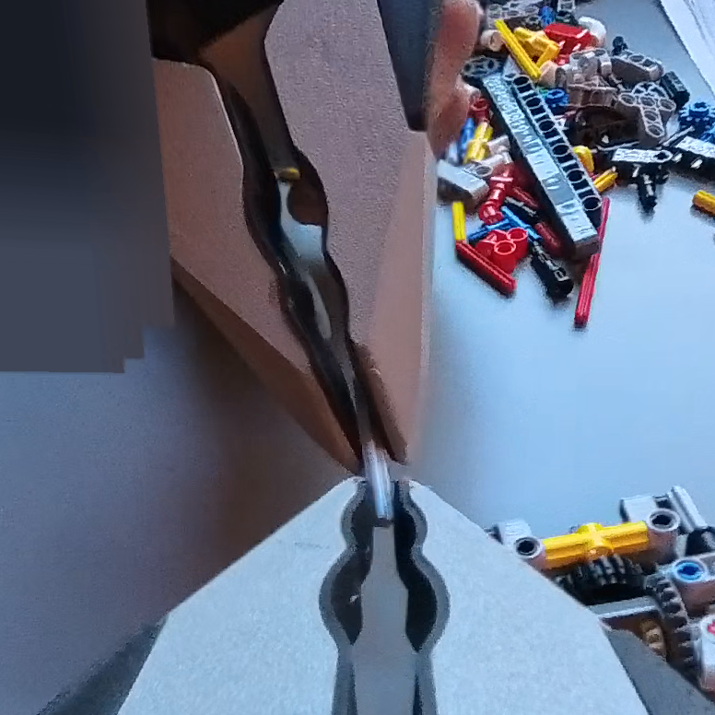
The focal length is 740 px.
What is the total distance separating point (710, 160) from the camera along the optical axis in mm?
291

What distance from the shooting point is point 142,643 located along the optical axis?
88 millimetres

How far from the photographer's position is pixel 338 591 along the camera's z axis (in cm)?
9.9

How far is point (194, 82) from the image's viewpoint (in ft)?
0.595

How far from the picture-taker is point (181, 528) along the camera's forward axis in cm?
21.6

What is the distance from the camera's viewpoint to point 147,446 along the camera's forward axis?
9.59 inches

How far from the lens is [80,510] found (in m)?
0.228

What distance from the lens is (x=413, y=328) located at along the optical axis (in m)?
0.159
